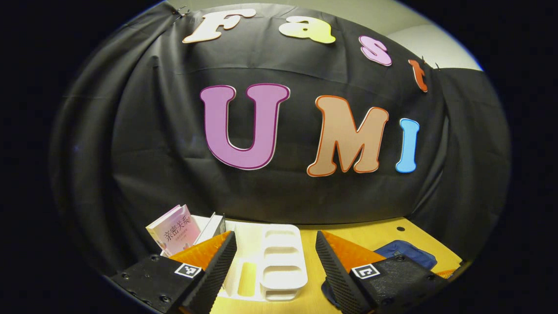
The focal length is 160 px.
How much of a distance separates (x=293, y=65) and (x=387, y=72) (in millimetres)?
449

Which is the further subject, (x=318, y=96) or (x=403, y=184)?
(x=403, y=184)

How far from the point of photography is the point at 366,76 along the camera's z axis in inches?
19.20

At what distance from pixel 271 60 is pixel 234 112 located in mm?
262

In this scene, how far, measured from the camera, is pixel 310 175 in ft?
1.834

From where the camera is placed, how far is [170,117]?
49.5cm

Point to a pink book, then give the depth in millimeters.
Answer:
[172, 229], 280 millimeters

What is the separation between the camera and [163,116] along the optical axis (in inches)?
19.11

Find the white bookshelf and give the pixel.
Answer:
(278, 259)

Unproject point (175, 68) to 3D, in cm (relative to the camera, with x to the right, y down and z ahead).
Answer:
(-42.3, -41.8, 44.0)

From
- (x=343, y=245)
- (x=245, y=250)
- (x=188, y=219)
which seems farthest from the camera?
(x=245, y=250)

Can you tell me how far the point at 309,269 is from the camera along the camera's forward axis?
1.300ft

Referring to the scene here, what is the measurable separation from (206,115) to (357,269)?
59.0 centimetres

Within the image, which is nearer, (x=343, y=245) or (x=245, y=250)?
(x=343, y=245)

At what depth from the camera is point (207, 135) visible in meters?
0.524

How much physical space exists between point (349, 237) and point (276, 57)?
2.953ft

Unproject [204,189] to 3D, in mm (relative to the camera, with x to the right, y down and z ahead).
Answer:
(-313, 151, 597)

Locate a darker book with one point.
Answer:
[213,225]

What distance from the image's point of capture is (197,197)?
61.5 centimetres

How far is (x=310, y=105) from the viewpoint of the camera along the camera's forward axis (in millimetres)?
499
